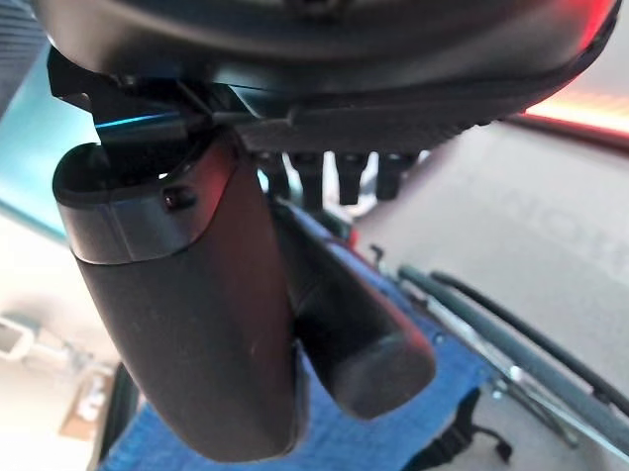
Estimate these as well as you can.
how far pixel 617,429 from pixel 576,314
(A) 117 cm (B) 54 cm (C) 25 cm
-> (B)
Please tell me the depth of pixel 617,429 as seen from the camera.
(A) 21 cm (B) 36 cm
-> (A)
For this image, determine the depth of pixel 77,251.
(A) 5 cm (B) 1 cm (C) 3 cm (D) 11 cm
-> (A)
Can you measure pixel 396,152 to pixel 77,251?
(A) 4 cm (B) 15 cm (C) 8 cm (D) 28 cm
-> (C)
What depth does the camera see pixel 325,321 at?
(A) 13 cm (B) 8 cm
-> (B)
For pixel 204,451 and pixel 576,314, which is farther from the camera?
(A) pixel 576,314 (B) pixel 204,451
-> (A)
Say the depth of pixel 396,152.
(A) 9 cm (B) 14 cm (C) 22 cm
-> (A)
